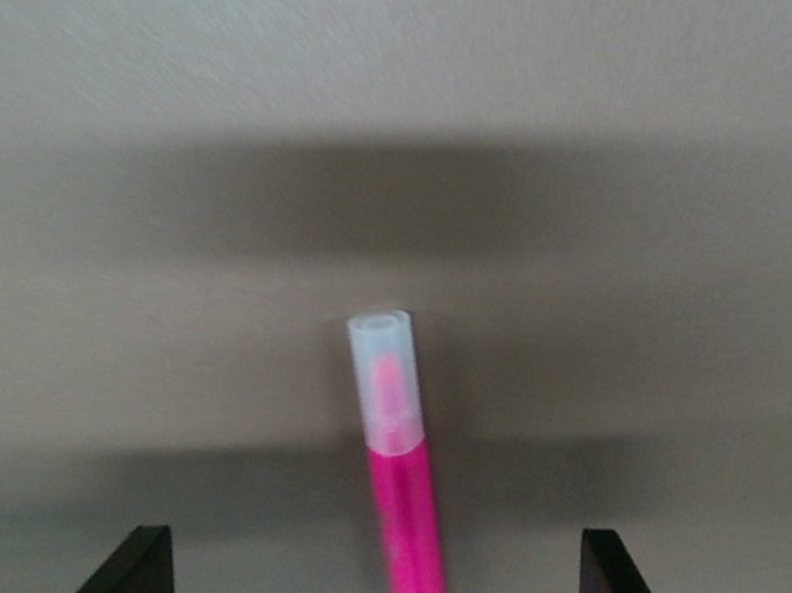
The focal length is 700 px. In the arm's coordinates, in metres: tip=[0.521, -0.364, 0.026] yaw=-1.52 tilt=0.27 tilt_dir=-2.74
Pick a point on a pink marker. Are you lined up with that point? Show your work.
Pink marker: pixel (378, 336)
Going straight down, the gripper lands at: (374, 473)
Gap right in the image ≈ 0.003 m
Gap up in the image ≈ 0.040 m
Image right, in the arm's axes = (cos(yaw), sin(yaw)) = (cos(-1.52), sin(-1.52)) = (0.051, -0.999)
Image up, in the arm's axes = (-sin(yaw), cos(yaw)) = (0.999, 0.051)
Move = gap right * image right + gap up * image up = 0.003 * (0.051, -0.999) + 0.040 * (0.999, 0.051) = (0.040, -0.001) m
Target = tip + move = (0.521, -0.364) + (0.040, -0.001) = (0.561, -0.365) m
Distance to move = sqrt(0.040^2 + (-0.001)^2) = 0.040 m
Lined up (within 0.02 m)? 0.040 >= 0.02, so no
